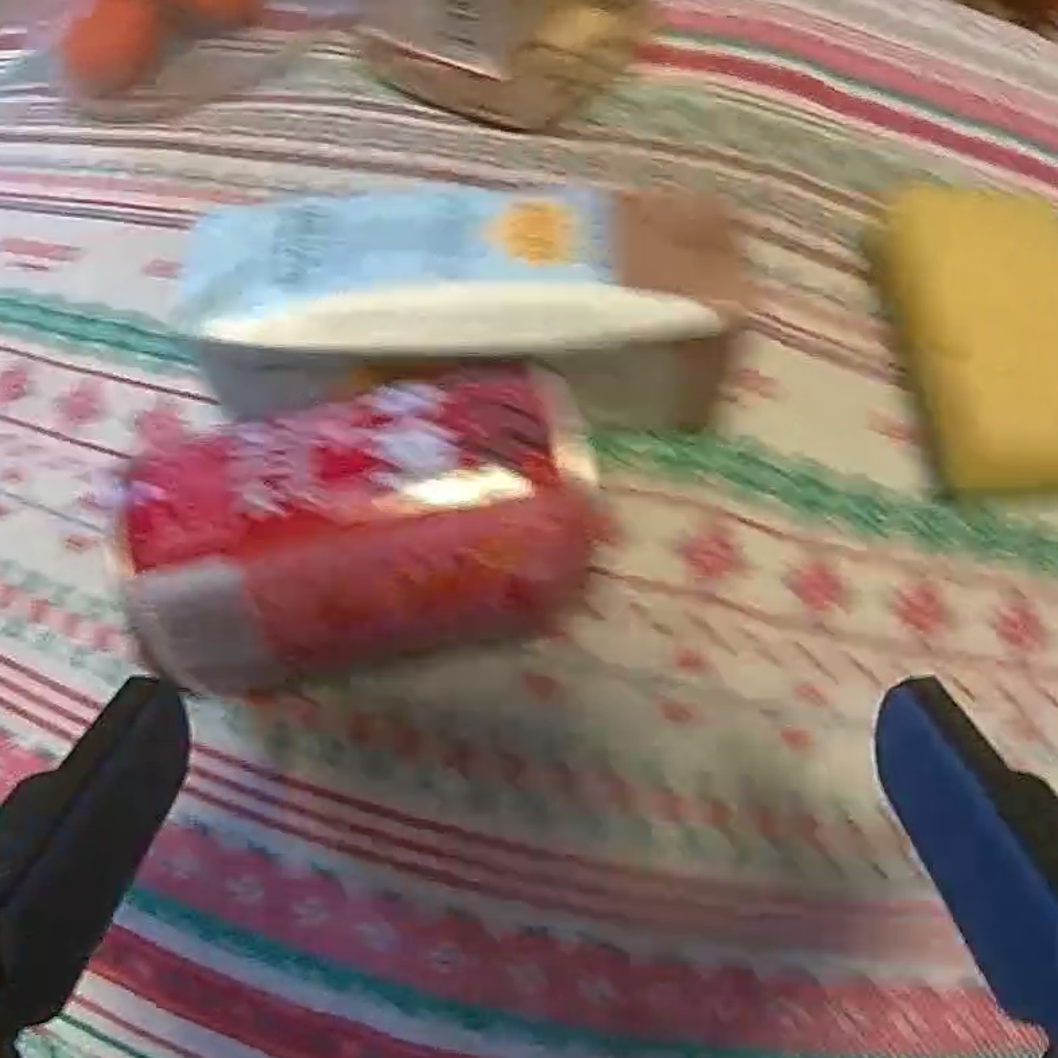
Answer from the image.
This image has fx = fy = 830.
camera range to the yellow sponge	17.8 cm
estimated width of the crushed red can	4.6 cm
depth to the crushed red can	13.5 cm
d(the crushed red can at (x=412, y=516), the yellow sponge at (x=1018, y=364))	14.9 cm
